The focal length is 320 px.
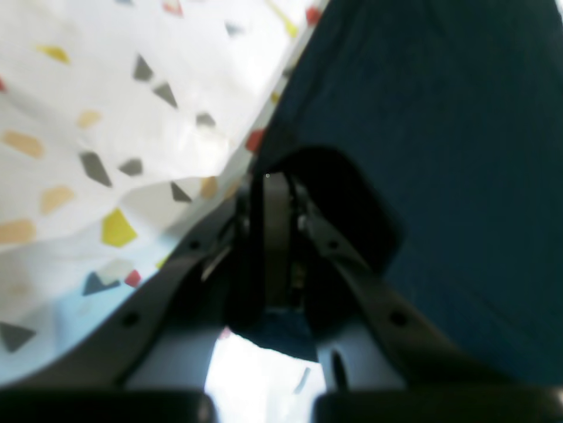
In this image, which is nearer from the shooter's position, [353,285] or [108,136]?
[353,285]

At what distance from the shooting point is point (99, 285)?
0.11m

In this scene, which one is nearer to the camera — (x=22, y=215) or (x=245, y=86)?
(x=22, y=215)

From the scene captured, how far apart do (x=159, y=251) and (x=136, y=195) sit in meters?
0.02

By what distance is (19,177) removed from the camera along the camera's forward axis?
3.57 inches

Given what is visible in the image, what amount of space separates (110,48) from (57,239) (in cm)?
6.4

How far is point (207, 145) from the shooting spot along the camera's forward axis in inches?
4.77

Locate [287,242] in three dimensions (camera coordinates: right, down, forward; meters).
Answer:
(0.002, 0.010, 0.100)

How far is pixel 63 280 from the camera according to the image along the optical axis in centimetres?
10.0

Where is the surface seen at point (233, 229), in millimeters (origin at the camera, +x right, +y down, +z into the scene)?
(-14, 5, 94)

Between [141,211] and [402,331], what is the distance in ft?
0.29

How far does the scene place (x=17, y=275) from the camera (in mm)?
92

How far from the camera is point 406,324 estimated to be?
0.209ft

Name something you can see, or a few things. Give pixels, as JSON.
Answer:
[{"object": "dark fabric", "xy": [443, 147]}]

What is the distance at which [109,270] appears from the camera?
107mm

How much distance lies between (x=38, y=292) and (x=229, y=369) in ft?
0.26

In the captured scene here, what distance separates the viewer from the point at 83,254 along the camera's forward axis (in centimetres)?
10.2
